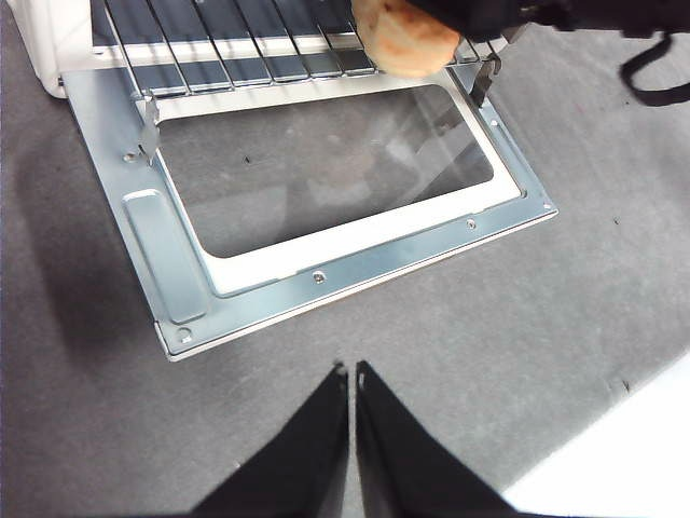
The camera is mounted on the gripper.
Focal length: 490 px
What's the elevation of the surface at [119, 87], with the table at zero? 0.041 m.
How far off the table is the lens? 0.272 m.
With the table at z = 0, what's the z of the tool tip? 0.151 m.
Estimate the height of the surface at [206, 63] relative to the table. 0.042 m.
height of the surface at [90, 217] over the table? 0.000 m.
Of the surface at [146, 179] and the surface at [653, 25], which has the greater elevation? The surface at [653, 25].
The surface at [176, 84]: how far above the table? 0.040 m.
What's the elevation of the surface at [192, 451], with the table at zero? 0.000 m.
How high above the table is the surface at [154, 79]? 0.041 m.
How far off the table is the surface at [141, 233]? 0.041 m.
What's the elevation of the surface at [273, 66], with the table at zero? 0.044 m.
